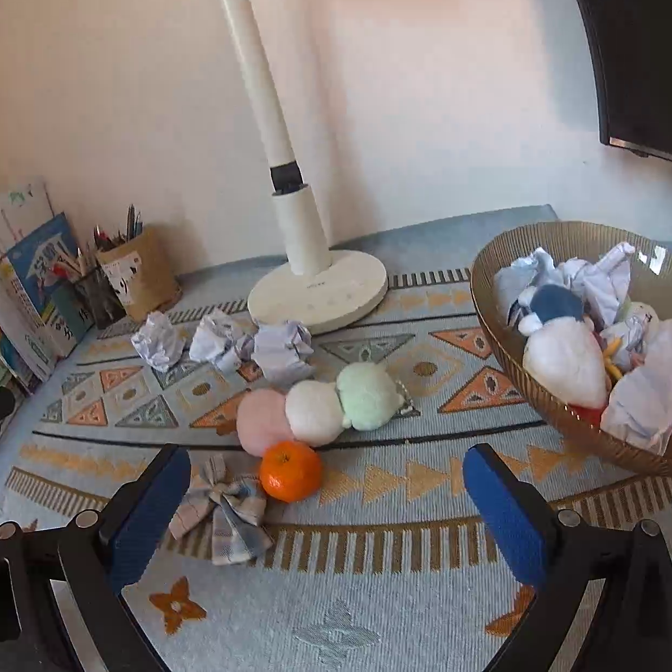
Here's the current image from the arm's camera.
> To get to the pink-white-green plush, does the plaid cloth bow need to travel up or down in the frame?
up
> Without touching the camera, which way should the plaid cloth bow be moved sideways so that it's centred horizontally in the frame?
right
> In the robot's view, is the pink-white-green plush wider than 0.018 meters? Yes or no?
yes
